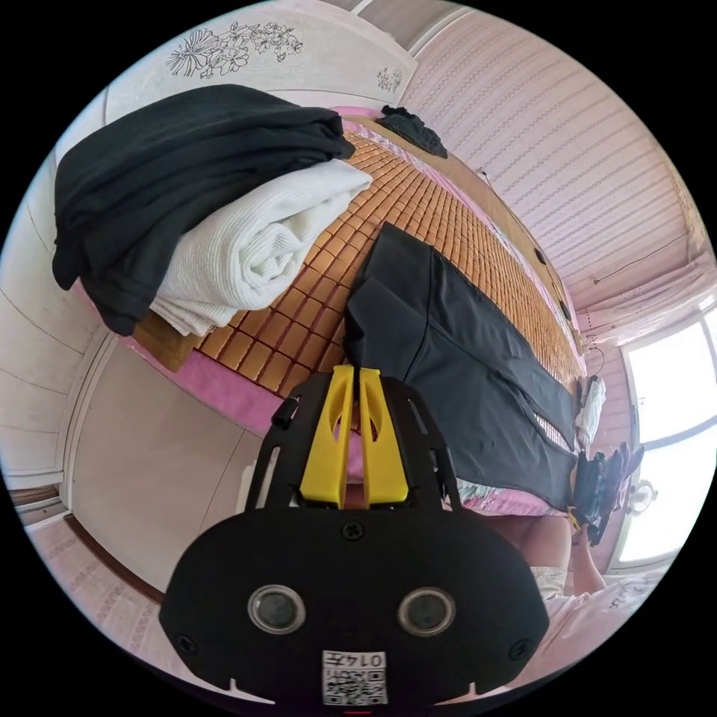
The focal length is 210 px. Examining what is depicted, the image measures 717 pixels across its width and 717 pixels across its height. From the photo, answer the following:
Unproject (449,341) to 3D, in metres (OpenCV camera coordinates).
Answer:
(0.145, -0.039, 0.327)

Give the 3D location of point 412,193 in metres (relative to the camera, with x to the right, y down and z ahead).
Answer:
(0.145, -0.485, 0.463)

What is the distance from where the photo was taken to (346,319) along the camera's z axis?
26.4 centimetres

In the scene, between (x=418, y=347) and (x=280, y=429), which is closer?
(x=280, y=429)

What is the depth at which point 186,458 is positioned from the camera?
1.706ft

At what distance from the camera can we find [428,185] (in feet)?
1.783

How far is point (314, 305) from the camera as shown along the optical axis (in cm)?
25.5

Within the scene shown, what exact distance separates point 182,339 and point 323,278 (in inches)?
7.50

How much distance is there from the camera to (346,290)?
281 mm

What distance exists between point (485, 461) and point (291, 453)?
356mm

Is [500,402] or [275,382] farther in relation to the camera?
[500,402]

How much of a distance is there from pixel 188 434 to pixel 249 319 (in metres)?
0.633

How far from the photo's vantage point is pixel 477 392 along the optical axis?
327 mm

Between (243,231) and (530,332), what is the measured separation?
80.5 centimetres

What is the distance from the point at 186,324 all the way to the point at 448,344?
1.135 ft

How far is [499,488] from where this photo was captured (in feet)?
1.092

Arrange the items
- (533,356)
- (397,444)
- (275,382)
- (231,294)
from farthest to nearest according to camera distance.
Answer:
1. (533,356)
2. (275,382)
3. (231,294)
4. (397,444)

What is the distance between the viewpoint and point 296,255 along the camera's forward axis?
19.4 cm

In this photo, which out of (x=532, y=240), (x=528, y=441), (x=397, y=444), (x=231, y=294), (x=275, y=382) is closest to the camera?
(x=397, y=444)

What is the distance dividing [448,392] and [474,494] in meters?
0.217

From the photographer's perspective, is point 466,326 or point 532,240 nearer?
point 466,326

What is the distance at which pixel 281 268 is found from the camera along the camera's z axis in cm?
17.2

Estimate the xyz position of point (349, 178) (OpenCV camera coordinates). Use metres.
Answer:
(-0.013, -0.201, 0.171)
